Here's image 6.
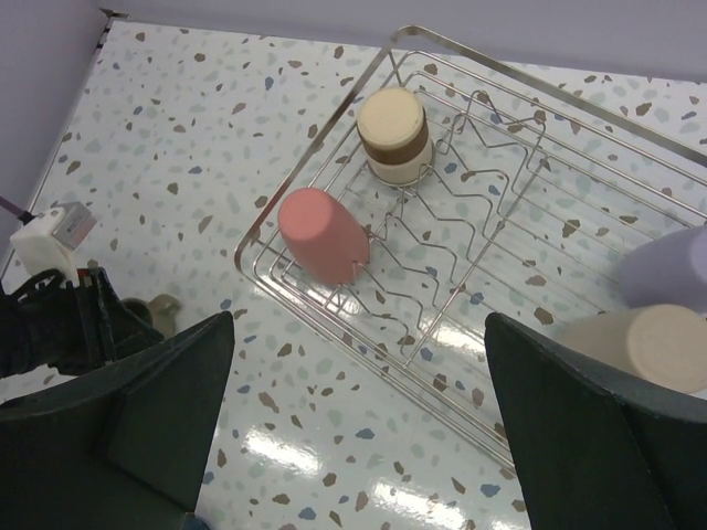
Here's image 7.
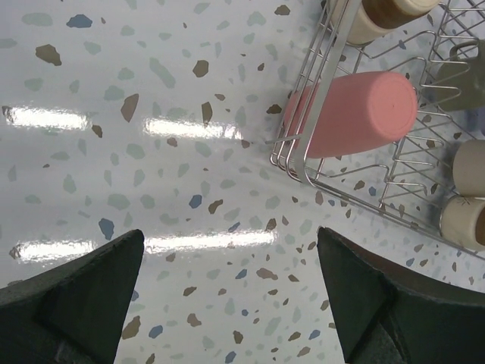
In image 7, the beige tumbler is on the right.
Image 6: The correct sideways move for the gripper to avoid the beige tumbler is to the left.
